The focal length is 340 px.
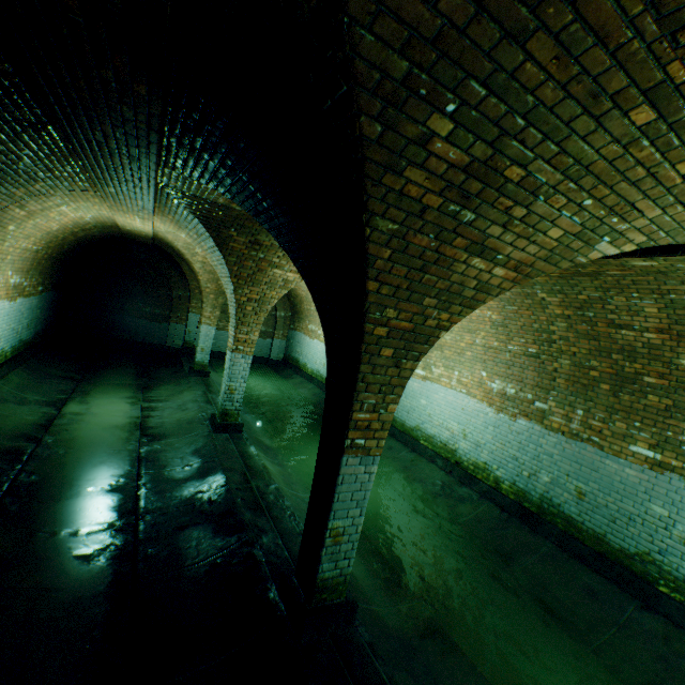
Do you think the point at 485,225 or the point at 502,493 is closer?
the point at 485,225

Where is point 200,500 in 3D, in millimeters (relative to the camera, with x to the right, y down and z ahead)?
(-2243, 2497, 5418)

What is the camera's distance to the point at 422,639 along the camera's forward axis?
12.8 ft

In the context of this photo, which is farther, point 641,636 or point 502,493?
point 502,493

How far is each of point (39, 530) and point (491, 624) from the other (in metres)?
6.10

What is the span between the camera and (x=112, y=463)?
639 cm

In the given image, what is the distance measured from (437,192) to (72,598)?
5319mm

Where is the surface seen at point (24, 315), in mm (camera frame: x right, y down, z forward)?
(-8752, -750, 9414)

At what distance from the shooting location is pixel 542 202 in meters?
2.27

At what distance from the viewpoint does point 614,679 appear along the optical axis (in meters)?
4.03

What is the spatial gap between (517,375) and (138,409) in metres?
9.40

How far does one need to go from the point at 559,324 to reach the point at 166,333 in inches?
615

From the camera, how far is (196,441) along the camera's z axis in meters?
7.29

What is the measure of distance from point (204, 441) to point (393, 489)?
13.9 ft

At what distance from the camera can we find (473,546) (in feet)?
19.6

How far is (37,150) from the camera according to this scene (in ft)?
13.3

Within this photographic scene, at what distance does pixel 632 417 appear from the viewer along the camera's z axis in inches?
210

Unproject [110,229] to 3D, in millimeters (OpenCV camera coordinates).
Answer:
(-7421, -3616, 10969)

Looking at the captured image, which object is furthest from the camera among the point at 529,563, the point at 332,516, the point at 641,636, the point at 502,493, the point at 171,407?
the point at 171,407

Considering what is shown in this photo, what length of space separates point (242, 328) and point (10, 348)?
654 cm

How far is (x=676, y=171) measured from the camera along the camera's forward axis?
6.62 ft

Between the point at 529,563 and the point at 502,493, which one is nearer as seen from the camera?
the point at 529,563

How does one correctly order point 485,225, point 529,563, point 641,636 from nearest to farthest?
point 485,225, point 641,636, point 529,563
